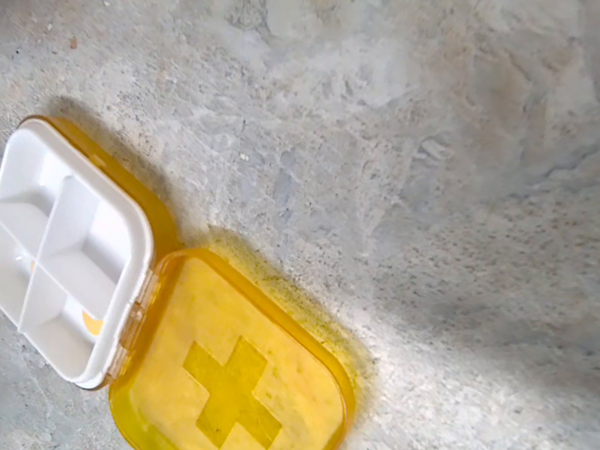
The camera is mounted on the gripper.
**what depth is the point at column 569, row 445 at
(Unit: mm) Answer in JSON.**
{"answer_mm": 125}

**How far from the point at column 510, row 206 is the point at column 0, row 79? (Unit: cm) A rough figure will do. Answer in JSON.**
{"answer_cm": 18}

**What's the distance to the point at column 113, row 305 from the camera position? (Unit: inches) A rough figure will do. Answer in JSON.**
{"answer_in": 7}

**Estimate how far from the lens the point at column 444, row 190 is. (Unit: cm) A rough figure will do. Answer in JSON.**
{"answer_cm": 13}

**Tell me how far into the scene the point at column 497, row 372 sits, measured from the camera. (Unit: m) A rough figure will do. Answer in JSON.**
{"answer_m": 0.13}

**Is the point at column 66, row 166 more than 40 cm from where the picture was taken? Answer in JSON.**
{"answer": false}

